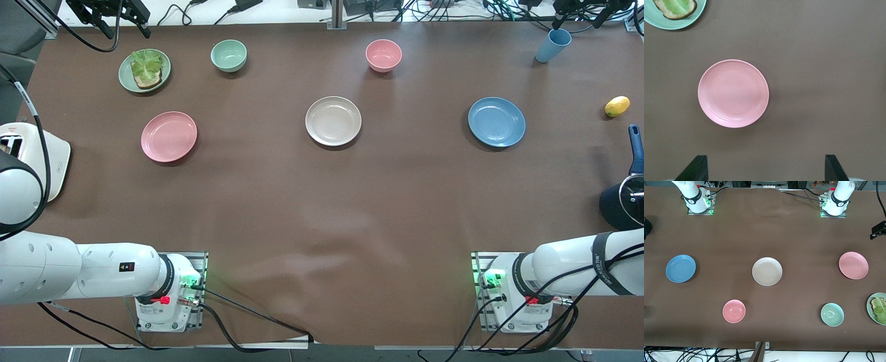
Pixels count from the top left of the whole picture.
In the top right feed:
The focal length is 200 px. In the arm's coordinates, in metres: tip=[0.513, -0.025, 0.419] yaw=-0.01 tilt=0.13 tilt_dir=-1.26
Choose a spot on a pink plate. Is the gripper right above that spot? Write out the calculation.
Pink plate: pixel (732, 93)
Spot straight below the gripper: (769, 74)
Error right in the picture ~ -0.108 m
Error up in the picture ~ -0.052 m
Picture right, in the arm's axes = (cos(yaw), sin(yaw)) = (cos(-0.01), sin(-0.01)) = (1.000, -0.010)
Picture up, in the arm's axes = (-sin(yaw), cos(yaw)) = (0.010, 1.000)
Move = error right * picture right + error up * picture up = -0.108 * (1.000, -0.010) + (-0.052) * (0.010, 1.000) = (-0.109, -0.051) m
New position = tip + move = (0.513, -0.025) + (-0.109, -0.051) = (0.404, -0.076) m
Length of the move = sqrt((-0.109)**2 + (-0.051)**2) = 0.120 m
Lined up (within 0.02 m)? 0.120 >= 0.02, so no
